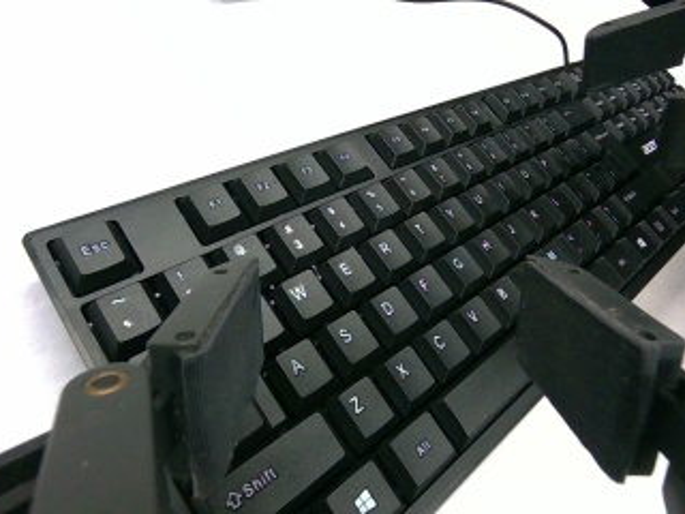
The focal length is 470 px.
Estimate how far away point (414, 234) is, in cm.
17.5
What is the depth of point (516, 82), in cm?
26.7
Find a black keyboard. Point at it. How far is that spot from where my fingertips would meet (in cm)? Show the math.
Where the fingertips would meet: at (392, 288), depth ≈ 11.4 cm
Black keyboard: at (388, 219), depth ≈ 17.5 cm
Ahead = object depth - fingertip depth = 17.5 - 11.4 = 6.1 cm
Right of the fingertips ≈ 0.4 cm
Down from the fingertips ≈ -2.2 cm
Distance = √(ahead² + right² + down²) = √(6.1² + 0.4² + (-2.2)²) = 6.5 cm
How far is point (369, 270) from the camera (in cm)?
15.9
